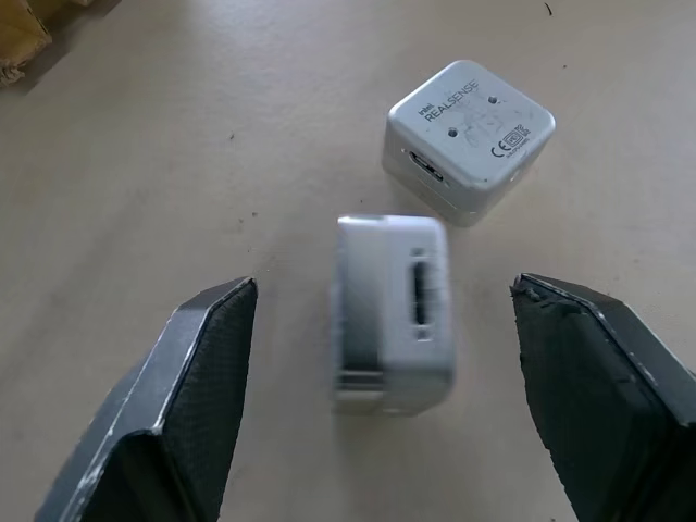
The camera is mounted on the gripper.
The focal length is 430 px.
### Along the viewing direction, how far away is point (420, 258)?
Maybe 10.2 centimetres.

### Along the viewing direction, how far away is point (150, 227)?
Maybe 14.4 centimetres.

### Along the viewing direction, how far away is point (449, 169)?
Maybe 13.0 centimetres.

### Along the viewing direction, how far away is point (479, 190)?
Maybe 12.8 centimetres.

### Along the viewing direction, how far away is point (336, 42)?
Maybe 18.8 centimetres.

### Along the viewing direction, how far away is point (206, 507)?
Maybe 6.7 centimetres.

